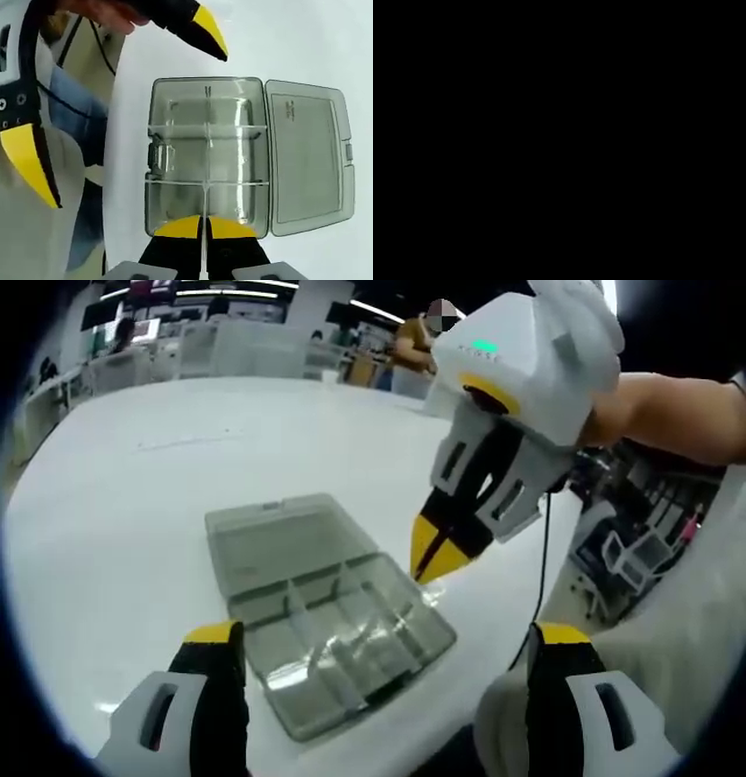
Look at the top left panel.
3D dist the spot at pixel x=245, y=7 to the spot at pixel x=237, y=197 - 305 mm
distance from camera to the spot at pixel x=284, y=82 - 183 mm
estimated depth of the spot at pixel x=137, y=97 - 245 mm
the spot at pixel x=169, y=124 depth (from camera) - 231 mm
